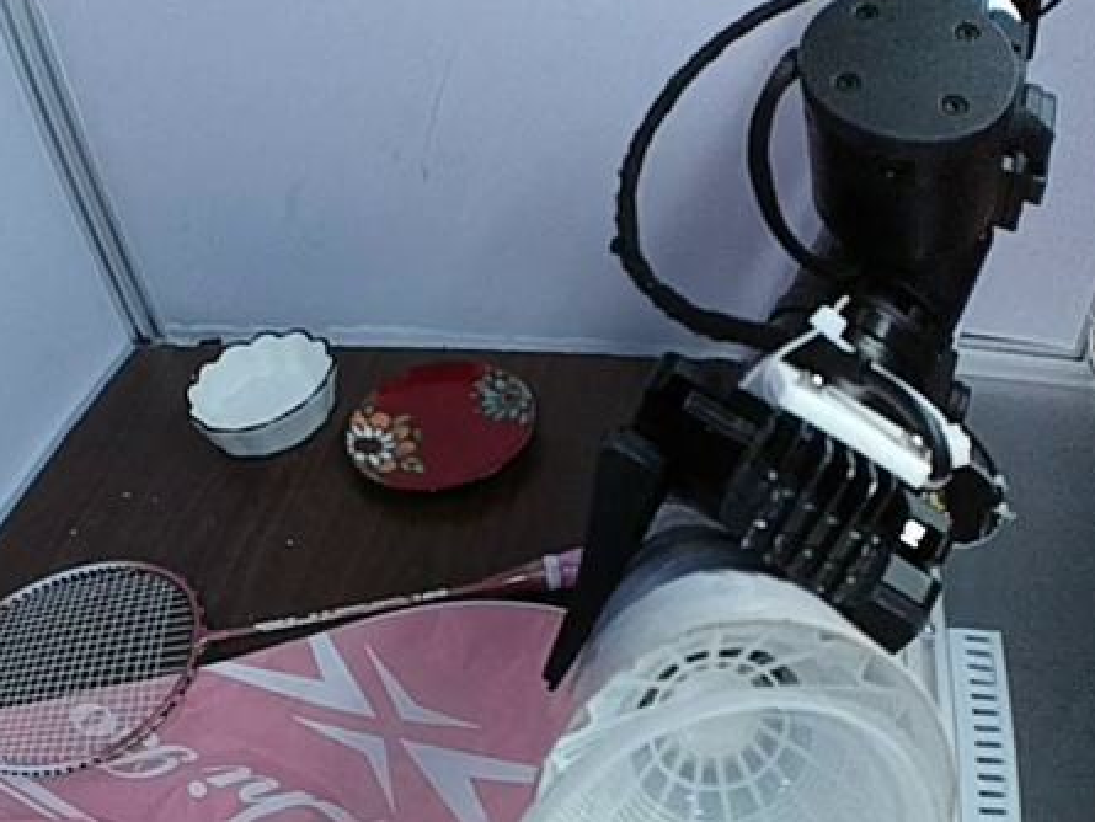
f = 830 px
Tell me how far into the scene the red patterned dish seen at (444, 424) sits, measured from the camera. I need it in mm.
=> approximately 684 mm
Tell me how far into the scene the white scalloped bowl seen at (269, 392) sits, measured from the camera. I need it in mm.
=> approximately 737 mm
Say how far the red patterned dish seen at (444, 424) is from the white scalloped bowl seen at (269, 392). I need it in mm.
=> approximately 175 mm
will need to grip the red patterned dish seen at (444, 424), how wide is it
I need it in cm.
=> approximately 15.8 cm
